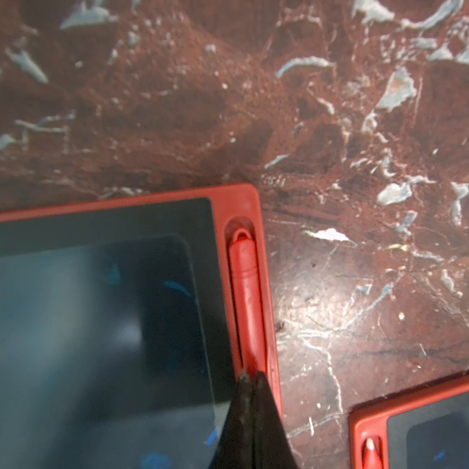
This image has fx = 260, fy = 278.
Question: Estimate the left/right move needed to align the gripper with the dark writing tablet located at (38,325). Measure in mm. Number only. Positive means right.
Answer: -67

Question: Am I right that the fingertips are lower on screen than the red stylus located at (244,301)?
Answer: yes

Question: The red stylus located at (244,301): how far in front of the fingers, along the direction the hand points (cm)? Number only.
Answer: 0.7

